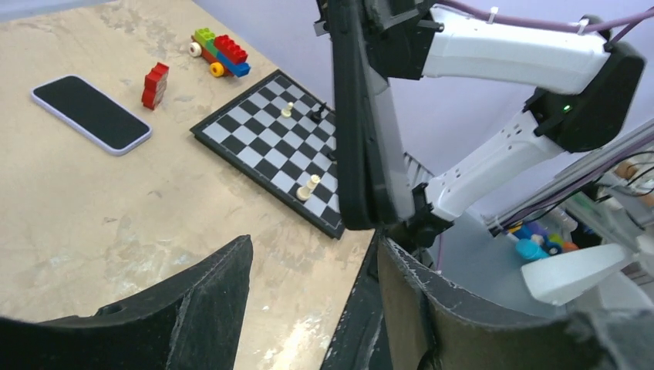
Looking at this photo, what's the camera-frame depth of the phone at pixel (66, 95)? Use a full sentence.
The estimated depth of the phone at pixel (66, 95) from the camera is 487 mm.
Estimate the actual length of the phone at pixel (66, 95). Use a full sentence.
The maximum extent of the phone at pixel (66, 95) is roughly 156 mm.
